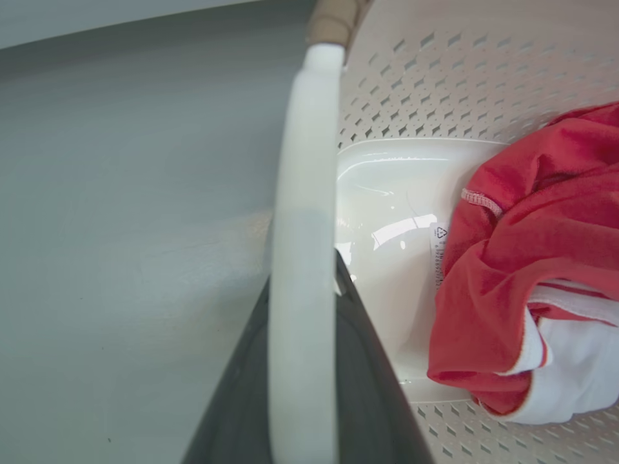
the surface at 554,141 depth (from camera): 18.3 centimeters
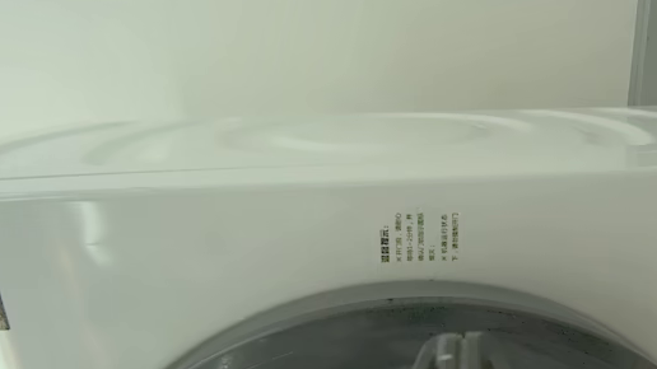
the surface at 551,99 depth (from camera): 102.1 centimeters
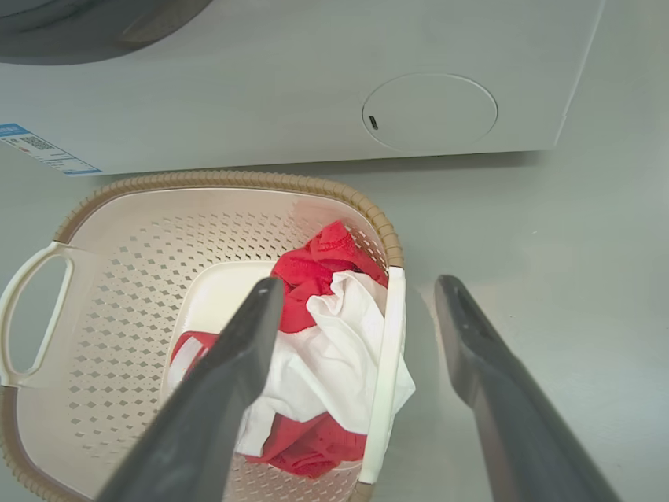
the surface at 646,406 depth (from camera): 24.7 centimeters
